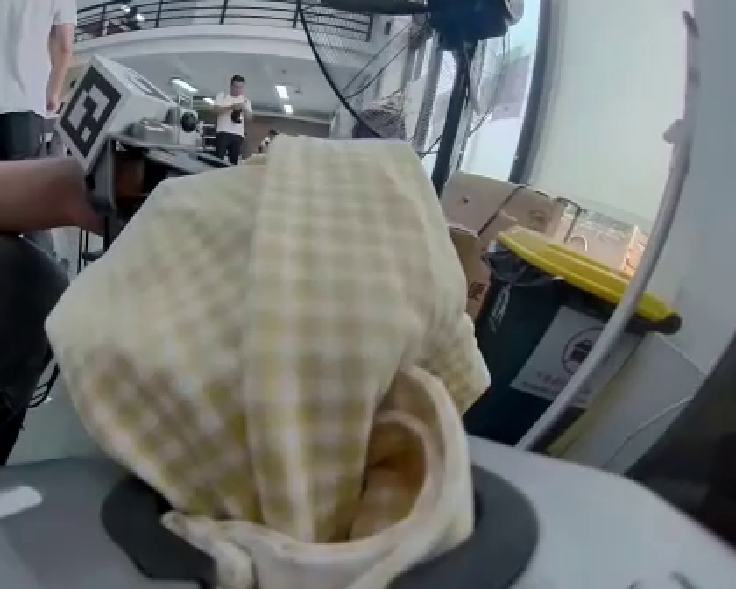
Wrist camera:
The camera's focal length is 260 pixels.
### How much distance separates the camera from point (554, 312)? Roughly is fine.
466 mm

### Work out how far point (474, 228) is from the camera's viewpoint. Roughly is fine.
938 mm

### Depth reading at point (239, 127)? Roughly is fine.
2784 mm

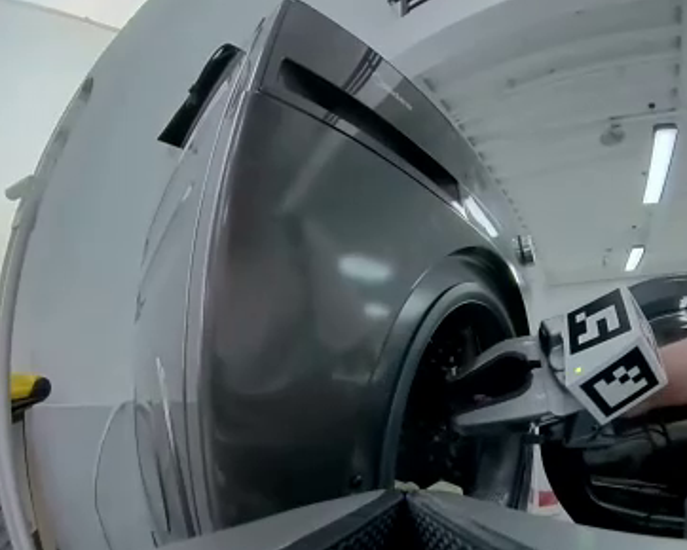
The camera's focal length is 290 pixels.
### How much distance separates the camera from point (631, 128)? Roughly is fine.
1696 mm

### Work out how far point (511, 281) is from the camera's viewpoint. Roughly is fine.
367 mm

### Depth reading at point (270, 118)? Roughly is fine.
152 mm

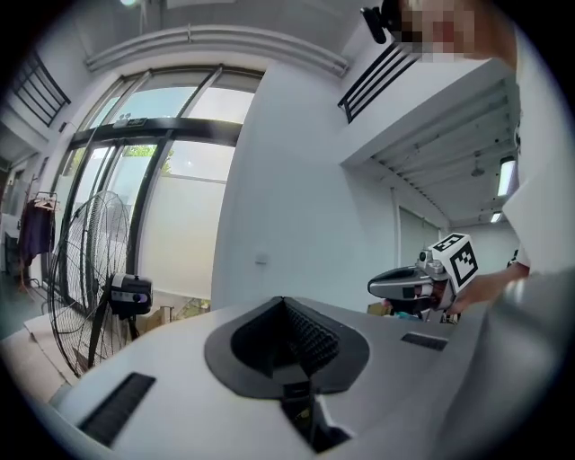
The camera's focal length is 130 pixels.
### How much distance separates the camera from point (280, 250)? Roughly is fine.
1110 mm

### Work out how far point (259, 206) is from the camera's viewpoint. Roughly is fine.
1089 mm

### Depth reading at point (288, 264)? Roughly is fine.
1118 mm

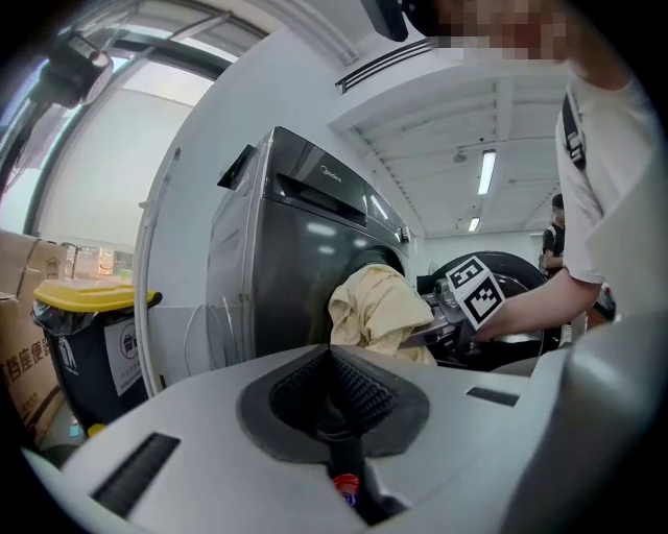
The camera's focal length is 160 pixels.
### How much distance separates the camera from point (385, 263)? Roughly is fine.
395 mm

### Work out how far point (305, 246) is from the camera's viewpoint. Roughly is fine.
198 mm

### Depth reading at point (442, 141)? Roughly is fine.
1616 mm

